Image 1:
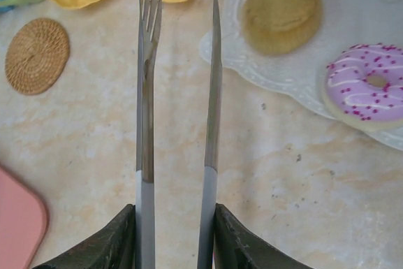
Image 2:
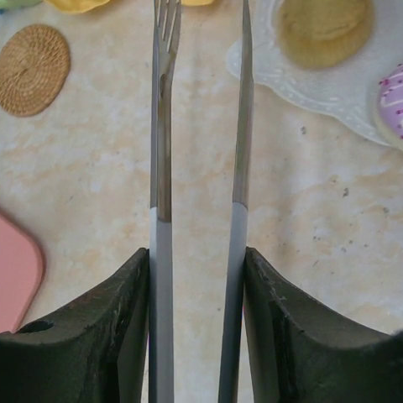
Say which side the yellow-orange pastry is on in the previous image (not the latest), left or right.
right
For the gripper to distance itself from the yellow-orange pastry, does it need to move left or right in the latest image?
left
